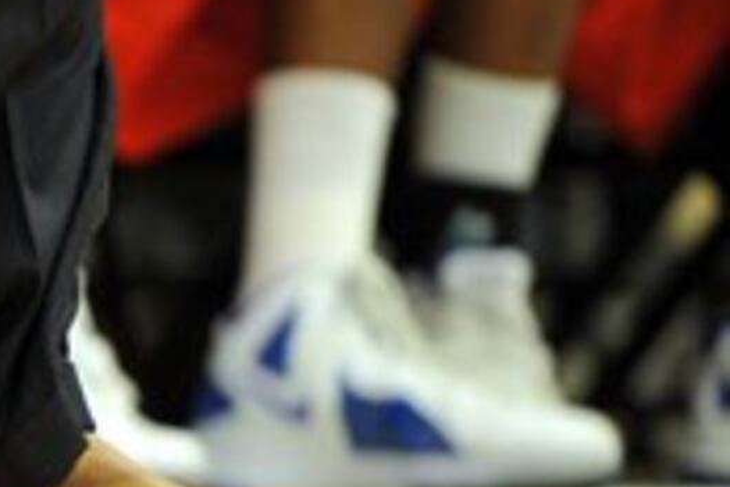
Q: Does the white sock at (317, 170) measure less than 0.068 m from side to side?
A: No.
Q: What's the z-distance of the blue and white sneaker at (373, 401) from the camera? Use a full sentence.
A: The range from the camera to the blue and white sneaker at (373, 401) is 4.56 m.
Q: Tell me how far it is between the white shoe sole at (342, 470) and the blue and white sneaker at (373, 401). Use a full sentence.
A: distance from the white shoe sole at (342, 470) to the blue and white sneaker at (373, 401) is roughly 0.06 m
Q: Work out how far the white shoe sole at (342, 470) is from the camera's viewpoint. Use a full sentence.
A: By my estimate, the white shoe sole at (342, 470) is 4.57 m from the camera.
